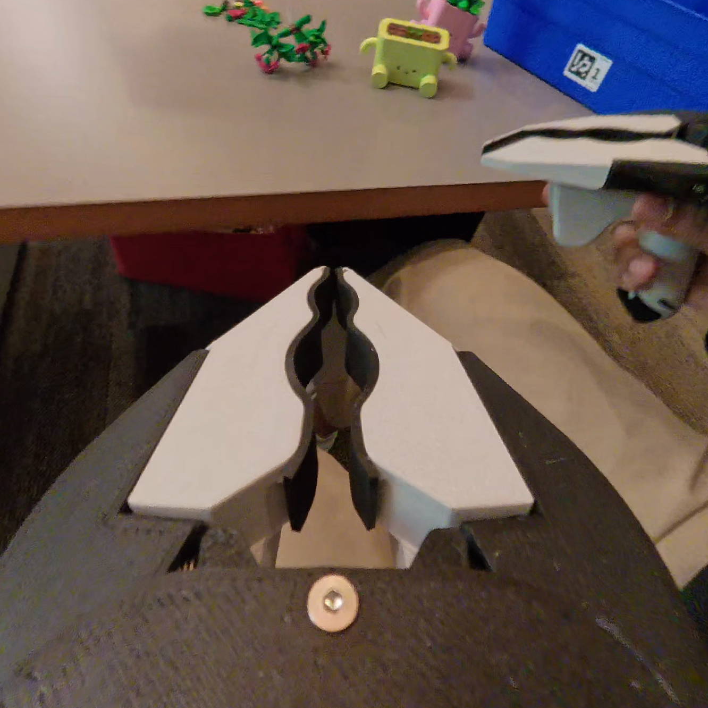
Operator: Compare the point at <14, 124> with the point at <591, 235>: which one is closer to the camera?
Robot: The point at <591, 235>.
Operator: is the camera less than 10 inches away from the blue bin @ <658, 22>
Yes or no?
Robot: No
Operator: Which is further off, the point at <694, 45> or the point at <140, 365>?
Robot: The point at <140, 365>, it's more distant.
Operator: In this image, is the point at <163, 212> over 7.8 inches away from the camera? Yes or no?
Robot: Yes
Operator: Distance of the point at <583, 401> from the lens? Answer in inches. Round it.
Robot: 13 inches, roughly.
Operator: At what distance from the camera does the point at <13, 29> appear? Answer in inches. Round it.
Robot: 14 inches, roughly.
